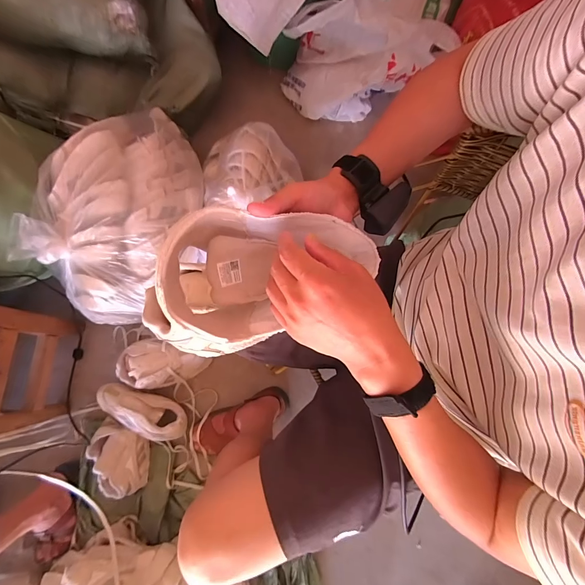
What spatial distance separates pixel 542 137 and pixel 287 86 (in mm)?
1049

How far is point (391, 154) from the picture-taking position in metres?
0.383

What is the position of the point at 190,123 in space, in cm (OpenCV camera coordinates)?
(-33.5, -55.5, 102.1)

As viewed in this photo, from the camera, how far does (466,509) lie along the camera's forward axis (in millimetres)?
287

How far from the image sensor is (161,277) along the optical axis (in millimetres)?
273

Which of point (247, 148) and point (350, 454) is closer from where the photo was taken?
point (350, 454)

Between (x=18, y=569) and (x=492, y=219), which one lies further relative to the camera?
(x=18, y=569)

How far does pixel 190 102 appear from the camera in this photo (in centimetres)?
94.3

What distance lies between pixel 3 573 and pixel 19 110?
116.8 cm

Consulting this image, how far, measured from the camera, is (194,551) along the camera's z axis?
1.201 feet

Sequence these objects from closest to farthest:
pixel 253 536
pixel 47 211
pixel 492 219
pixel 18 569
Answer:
pixel 492 219, pixel 253 536, pixel 47 211, pixel 18 569

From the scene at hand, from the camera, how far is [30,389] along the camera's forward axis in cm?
83.4

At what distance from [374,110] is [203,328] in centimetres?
103.5

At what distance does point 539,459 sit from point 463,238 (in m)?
0.220

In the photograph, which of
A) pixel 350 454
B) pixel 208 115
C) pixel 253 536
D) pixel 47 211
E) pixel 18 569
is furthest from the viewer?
pixel 208 115

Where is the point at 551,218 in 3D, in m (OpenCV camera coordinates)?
(0.206, -0.059, 0.248)

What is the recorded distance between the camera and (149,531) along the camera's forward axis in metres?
0.791

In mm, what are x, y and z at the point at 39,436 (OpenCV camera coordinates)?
(-583, 333, 719)

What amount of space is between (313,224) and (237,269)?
98 mm

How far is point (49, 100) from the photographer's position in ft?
2.805

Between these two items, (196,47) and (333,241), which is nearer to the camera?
(333,241)

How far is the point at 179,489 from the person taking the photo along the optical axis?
0.809 m

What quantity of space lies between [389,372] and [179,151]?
0.770 metres
